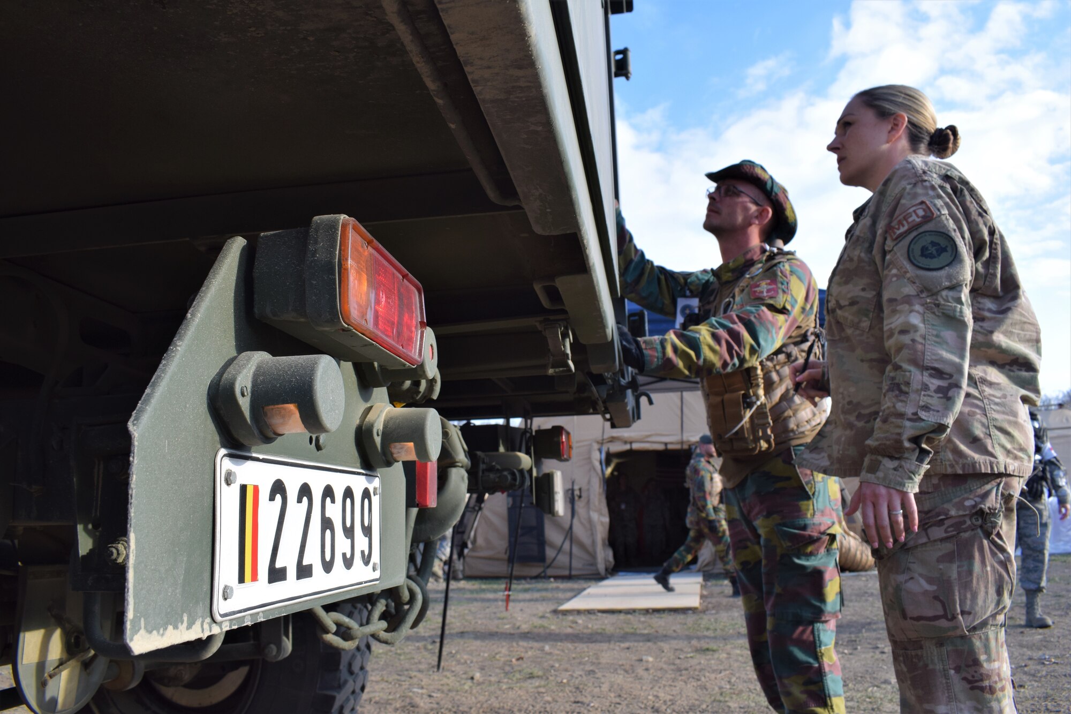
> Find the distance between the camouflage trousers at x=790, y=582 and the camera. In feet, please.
11.1 feet
